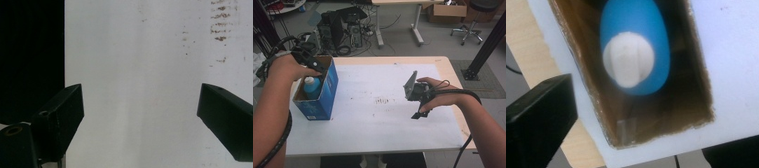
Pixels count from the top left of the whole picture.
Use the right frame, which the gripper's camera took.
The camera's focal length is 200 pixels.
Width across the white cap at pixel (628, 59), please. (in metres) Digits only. 0.032
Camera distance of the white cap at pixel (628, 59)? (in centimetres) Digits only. 11.8
